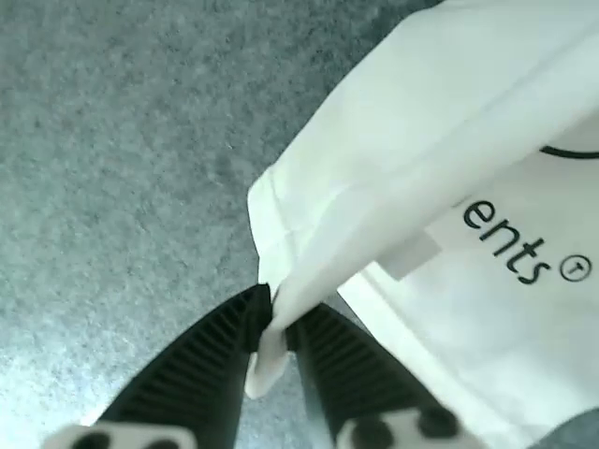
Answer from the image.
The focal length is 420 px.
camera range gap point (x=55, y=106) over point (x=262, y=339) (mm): 116
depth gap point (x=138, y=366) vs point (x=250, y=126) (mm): 40
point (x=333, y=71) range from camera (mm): 193
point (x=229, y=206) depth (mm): 216
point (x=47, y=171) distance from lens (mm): 247
